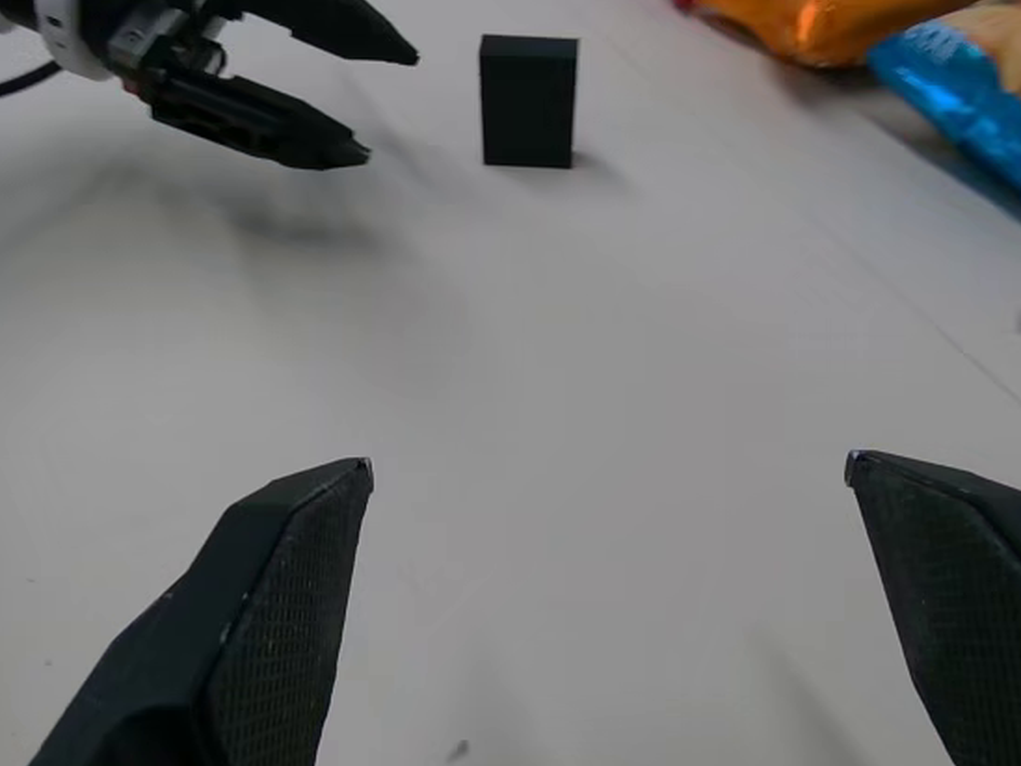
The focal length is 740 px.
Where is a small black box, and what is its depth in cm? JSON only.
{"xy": [529, 73], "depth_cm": 31.9}
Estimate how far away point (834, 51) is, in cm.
39.0
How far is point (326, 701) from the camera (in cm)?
8.4
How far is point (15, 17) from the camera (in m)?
0.27
